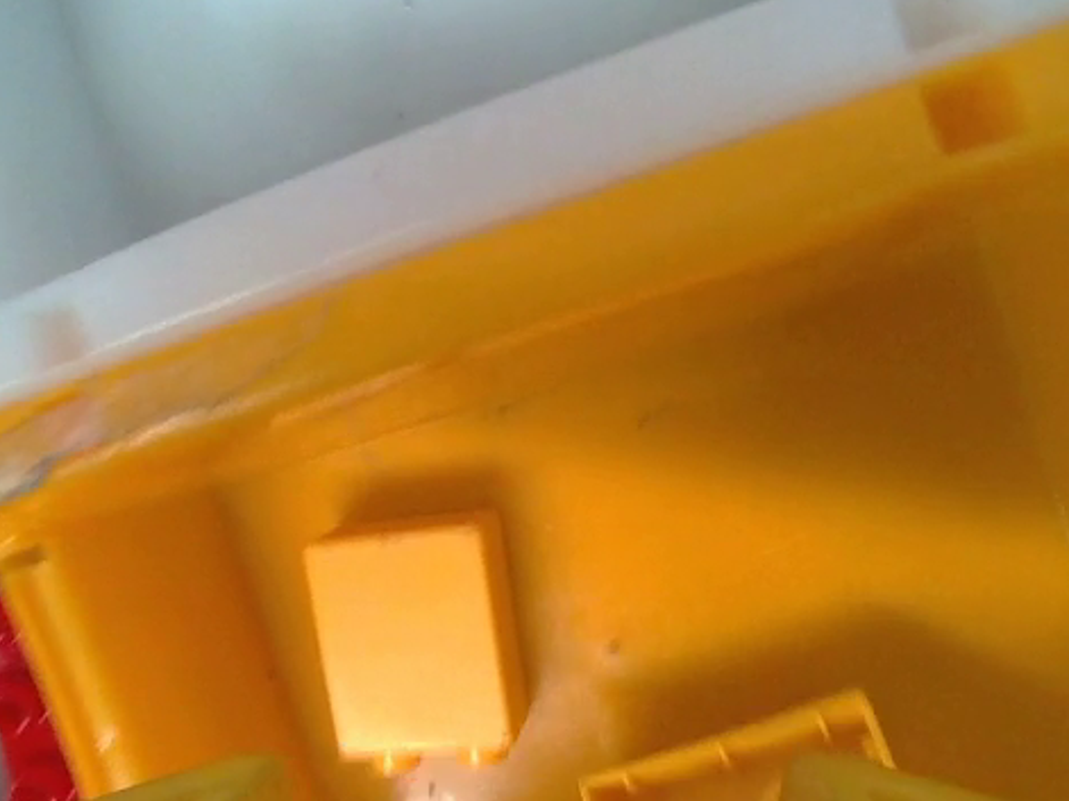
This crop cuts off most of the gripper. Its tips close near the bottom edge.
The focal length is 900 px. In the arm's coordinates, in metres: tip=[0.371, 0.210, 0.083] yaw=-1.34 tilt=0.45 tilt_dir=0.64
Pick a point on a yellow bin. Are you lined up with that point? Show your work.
Yellow bin: at (870, 395)
Where the gripper would land: (604, 643)
Gap right in the image ≈ 0.045 m
Gap up in the image ≈ 0.044 m
Image right, in the arm's axes = (cos(yaw), sin(yaw)) = (cos(-1.34), sin(-1.34)) = (0.229, -0.973)
Image up, in the arm's axes = (-sin(yaw), cos(yaw)) = (0.973, 0.229)
Move = gap right × image right + gap up × image up = 0.045 × (0.229, -0.973) + 0.044 × (0.973, 0.229) = (0.053, -0.034) m
Goal = tip + move = (0.371, 0.210) + (0.053, -0.034) = (0.424, 0.176) m
Length of the move = √(0.053² + (-0.034)²) = 0.063 m
Lined up (within 0.02 m)? 0.063 ≥ 0.02, so no
